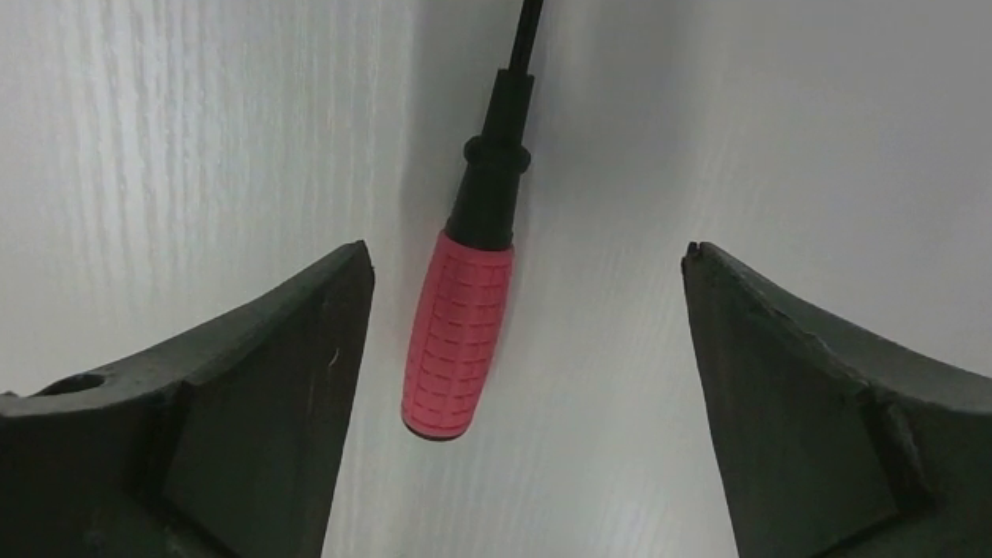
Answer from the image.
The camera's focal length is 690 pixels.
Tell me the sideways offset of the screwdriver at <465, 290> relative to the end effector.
Left 1.5 cm.

